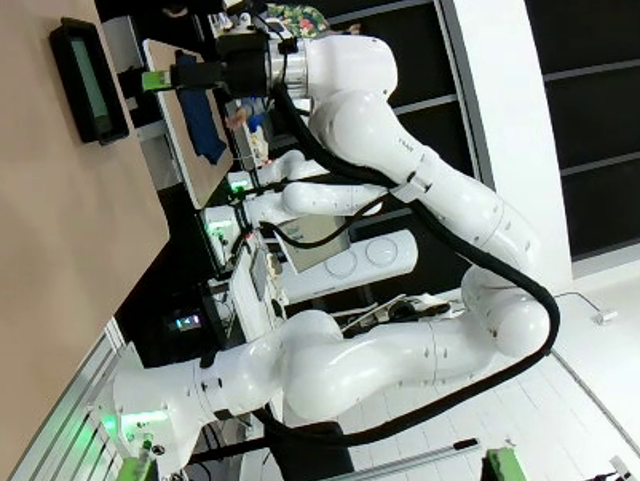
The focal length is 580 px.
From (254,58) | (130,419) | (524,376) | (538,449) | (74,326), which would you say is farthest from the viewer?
(524,376)

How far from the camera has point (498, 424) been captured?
11.832 ft

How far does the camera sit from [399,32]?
15.363 feet

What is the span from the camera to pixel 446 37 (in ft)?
15.392

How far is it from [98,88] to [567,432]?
3451mm

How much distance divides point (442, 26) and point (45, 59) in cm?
453.1

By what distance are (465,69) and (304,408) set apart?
14.145 feet

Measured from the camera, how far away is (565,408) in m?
3.529

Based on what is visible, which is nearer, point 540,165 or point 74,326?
point 74,326

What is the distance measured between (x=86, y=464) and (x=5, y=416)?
1.305 feet

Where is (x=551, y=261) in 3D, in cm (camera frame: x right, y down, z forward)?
(209.4, 15.6, 495.3)

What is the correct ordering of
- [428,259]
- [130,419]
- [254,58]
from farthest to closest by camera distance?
[428,259] > [130,419] > [254,58]

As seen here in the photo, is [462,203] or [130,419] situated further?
[130,419]

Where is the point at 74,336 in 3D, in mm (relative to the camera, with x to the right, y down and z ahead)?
(-257, 96, 561)

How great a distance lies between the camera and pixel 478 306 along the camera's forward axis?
0.888 m

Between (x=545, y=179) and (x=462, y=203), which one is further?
(x=545, y=179)

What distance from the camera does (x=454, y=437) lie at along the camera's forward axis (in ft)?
11.924

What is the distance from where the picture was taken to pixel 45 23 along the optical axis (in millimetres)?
685

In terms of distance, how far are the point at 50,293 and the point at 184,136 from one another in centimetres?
148.2

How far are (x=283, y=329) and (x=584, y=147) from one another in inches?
189.24

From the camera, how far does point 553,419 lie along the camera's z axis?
346.5cm

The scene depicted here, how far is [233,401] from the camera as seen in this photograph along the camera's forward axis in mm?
903

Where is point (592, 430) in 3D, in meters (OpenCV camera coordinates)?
(1.735, 1.167, 3.232)
